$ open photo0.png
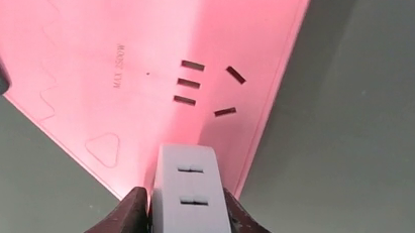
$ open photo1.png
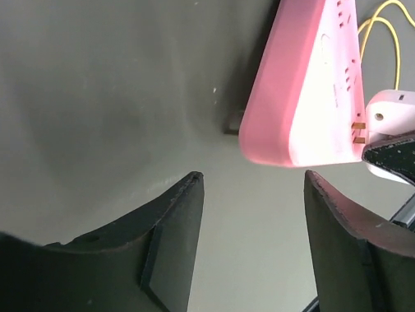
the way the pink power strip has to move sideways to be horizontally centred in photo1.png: left.
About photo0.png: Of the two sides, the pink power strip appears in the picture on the left.
